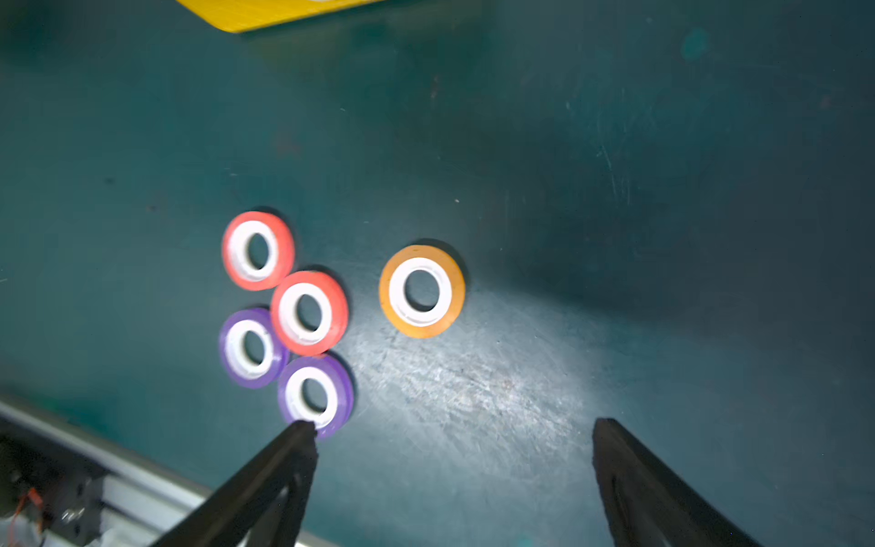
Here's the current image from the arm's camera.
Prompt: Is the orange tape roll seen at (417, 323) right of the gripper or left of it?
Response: That's left.

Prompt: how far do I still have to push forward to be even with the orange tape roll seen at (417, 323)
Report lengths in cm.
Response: The orange tape roll seen at (417, 323) is 9.6 cm ahead.

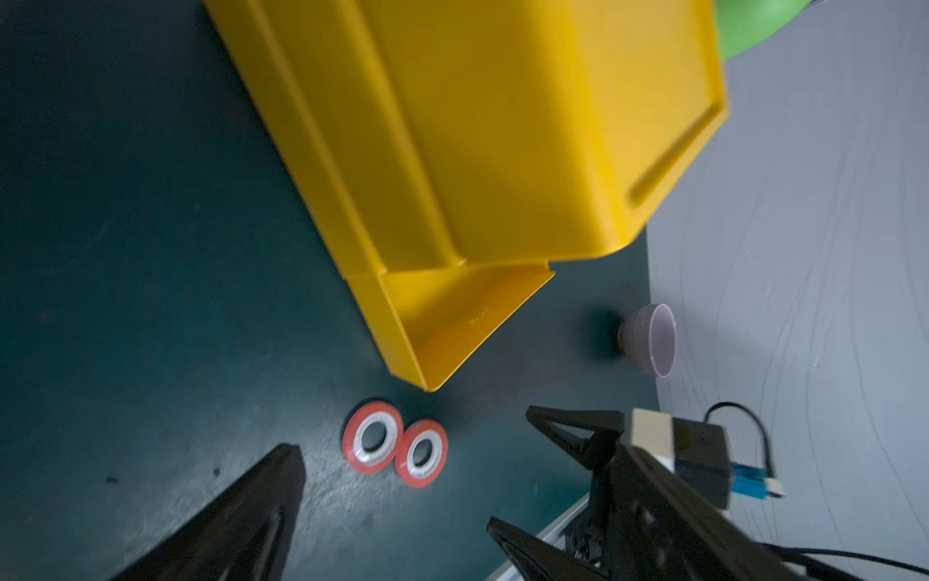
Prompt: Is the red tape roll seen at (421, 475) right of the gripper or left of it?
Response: That's left.

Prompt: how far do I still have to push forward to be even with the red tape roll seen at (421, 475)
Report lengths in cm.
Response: The red tape roll seen at (421, 475) is 12.7 cm ahead.

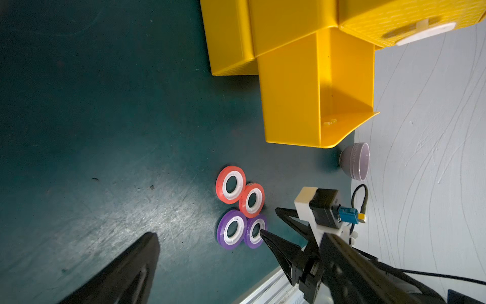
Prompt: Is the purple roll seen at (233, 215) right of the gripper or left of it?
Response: That's left.

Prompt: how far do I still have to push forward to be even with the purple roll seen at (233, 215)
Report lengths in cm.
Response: The purple roll seen at (233, 215) is 11.9 cm ahead.

